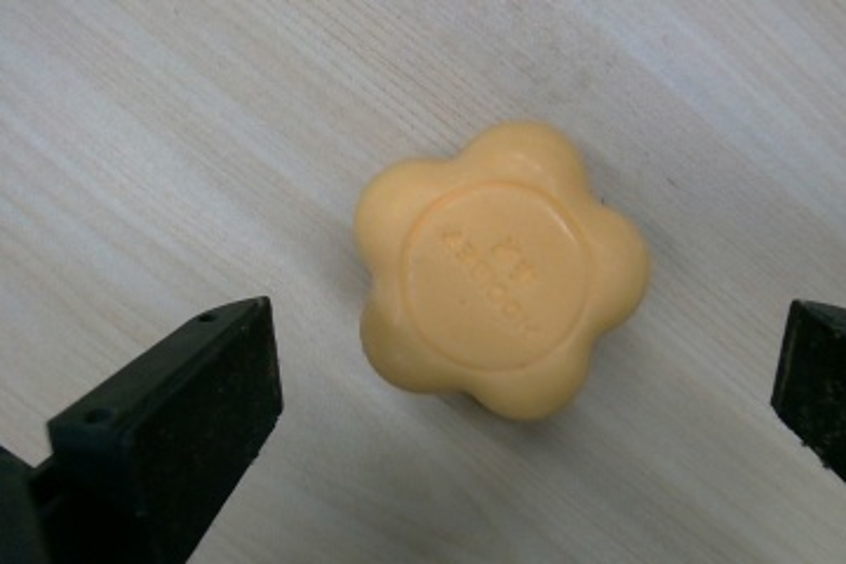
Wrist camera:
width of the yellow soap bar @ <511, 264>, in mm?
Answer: 58 millimetres
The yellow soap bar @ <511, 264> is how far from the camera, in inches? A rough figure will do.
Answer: 4 inches
